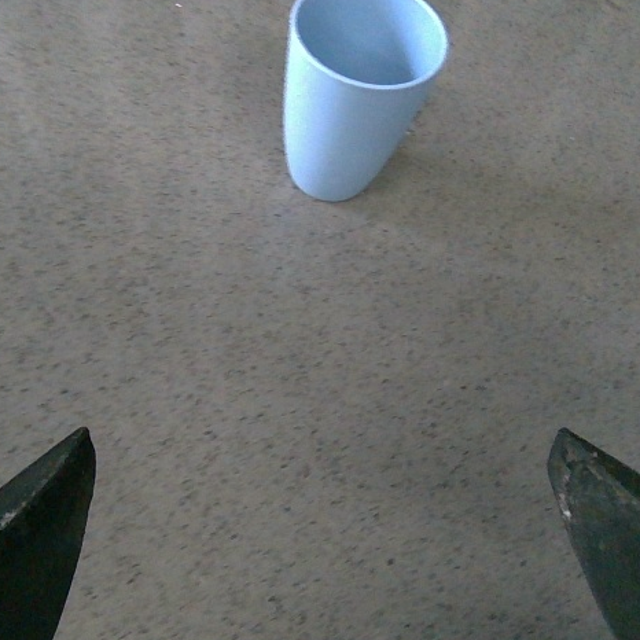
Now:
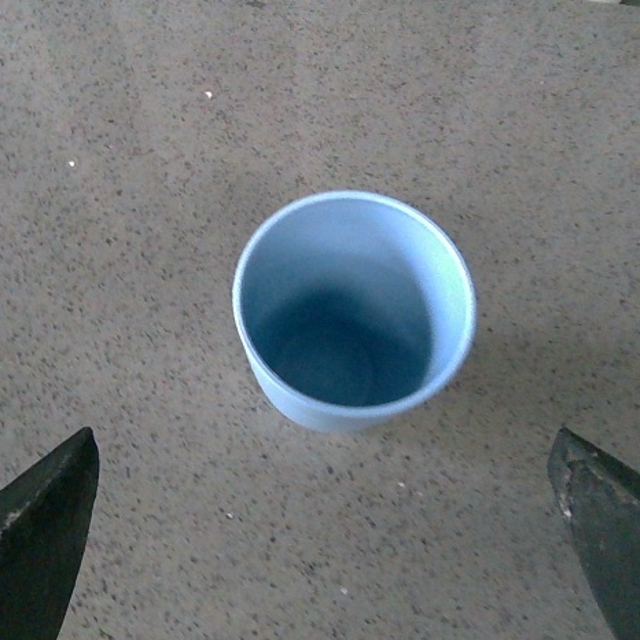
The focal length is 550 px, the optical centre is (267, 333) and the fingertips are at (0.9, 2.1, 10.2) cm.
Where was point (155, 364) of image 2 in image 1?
[200, 146]
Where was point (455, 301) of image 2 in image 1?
[433, 47]
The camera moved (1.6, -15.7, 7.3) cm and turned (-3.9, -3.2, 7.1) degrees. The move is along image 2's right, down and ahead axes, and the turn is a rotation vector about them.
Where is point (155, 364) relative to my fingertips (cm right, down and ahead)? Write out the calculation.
Match in image 1: (200, 146)
Lens distortion: small
Corrected for the turn = (200, 146) rotated by (3.9, 3.2, -7.1) degrees = (204, 113)
Parallax in y = 113 − 364 = -251 px
Pixels from centre = 113 − 333 = -220 px
Depth = (focal length × move down − pixels from centre × move ahead) ÷ parallax = (550 × (-15.7) − (-220) × 7.3) ÷ (-251) = (-8635 − (-1606)) ÷ (-251) = -7029 ÷ (-251) = 28.0 cm
Right of the camera = (x − centre x) × depth ÷ focal length = (155 − 267) × 28.0 ÷ 550 = -5.7 cm
Down from the camera = (y − centre y) × depth ÷ focal length = (364 − 333) × 28.0 ÷ 550 = 1.6 cm
From the fingertips = (right, down, depth) − fingertips = (-5.7, 1.6, 28.0) − (0.9, 2.1, 10.2) = (-6.6, -0.5, 17.8) cm
Between the fingers? no
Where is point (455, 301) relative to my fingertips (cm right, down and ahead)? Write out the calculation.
Match in image 1: (433, 47)
Lens distortion: small
Corrected for the turn = (433, 47) rotated by (3.9, 3.2, -7.1) degrees = (433, -30)
Parallax in y = -30 − 301 = -331 px
Pixels from centre = -30 − 333 = -363 px
Depth = (focal length × move down − pixels from centre × move ahead) ÷ parallax = (550 × (-15.7) − (-363) × 7.3) ÷ (-331) = (-8635 − (-2649.9)) ÷ (-331) = -5985.1 ÷ (-331) = 18.1 cm
Right of the camera = (x − centre x) × depth ÷ focal length = (455 − 267) × 18.1 ÷ 550 = 6.2 cm
Down from the camera = (y − centre y) × depth ÷ focal length = (301 − 333) × 18.1 ÷ 550 = -1.1 cm
From the fingertips = (right, down, depth) − fingertips = (6.2, -1.1, 18.1) − (0.9, 2.1, 10.2) = (5.3, -3.2, 7.9) cm
Between the fingers? no
